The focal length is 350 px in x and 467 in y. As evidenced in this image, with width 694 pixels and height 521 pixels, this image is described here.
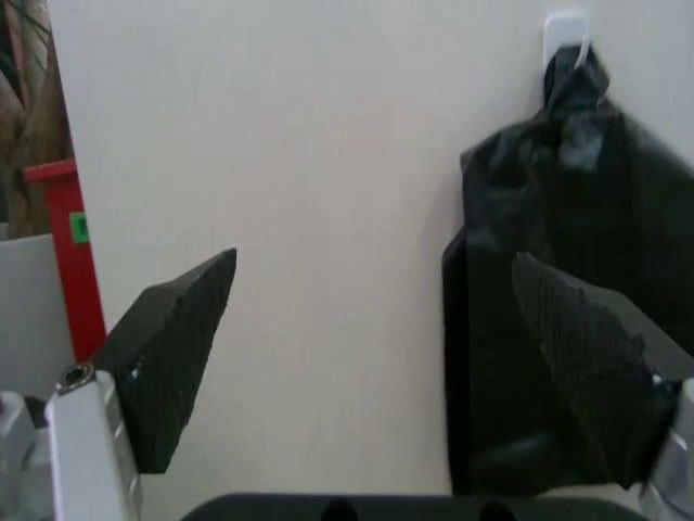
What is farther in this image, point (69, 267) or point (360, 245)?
point (69, 267)

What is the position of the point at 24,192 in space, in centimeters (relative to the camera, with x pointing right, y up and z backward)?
(-69.0, 11.3, -75.2)

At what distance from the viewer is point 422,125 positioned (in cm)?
43.3

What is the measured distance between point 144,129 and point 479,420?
504 millimetres

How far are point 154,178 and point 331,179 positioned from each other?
22.4cm

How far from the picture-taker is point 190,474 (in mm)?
506

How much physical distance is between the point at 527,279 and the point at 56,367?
842 mm

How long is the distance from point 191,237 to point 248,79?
16.6cm

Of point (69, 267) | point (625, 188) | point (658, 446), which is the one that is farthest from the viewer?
point (69, 267)

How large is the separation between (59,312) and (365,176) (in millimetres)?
633

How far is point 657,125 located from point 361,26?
377 mm

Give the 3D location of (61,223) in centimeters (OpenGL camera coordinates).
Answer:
(-48.5, 5.1, -59.7)

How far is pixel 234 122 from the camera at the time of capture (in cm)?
43.3

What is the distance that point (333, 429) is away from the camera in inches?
19.45

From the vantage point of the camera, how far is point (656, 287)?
427 millimetres

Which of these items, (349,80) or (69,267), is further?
(69,267)

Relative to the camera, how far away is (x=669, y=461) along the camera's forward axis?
0.071 metres

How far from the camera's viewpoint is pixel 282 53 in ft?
1.380

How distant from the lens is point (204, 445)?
49.9 centimetres

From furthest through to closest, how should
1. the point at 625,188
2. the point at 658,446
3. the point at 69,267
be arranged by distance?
1. the point at 69,267
2. the point at 625,188
3. the point at 658,446

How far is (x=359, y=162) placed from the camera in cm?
44.0

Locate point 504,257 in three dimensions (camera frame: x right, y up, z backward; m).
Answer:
(0.188, 0.004, -0.409)
